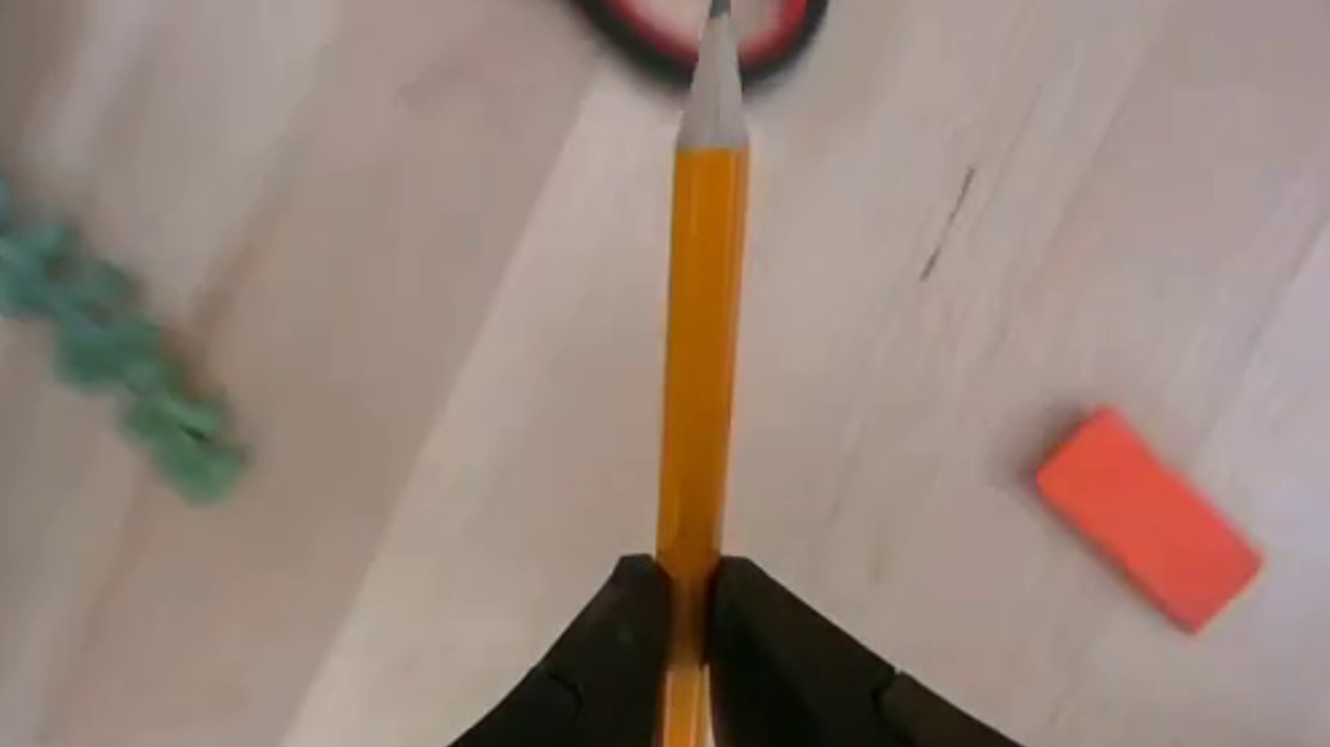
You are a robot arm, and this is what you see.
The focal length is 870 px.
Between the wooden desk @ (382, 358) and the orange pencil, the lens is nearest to the orange pencil.
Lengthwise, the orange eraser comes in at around 0.048 m.
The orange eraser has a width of 0.022 m.
